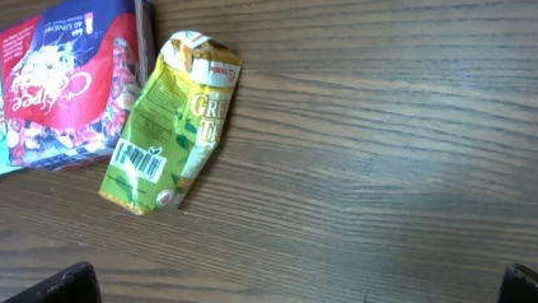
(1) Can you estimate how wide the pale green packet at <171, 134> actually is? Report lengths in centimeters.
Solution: 6.4 cm
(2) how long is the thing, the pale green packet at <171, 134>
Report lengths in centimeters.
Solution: 13.1 cm
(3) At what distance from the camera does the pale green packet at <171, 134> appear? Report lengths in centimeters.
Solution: 29.7 cm
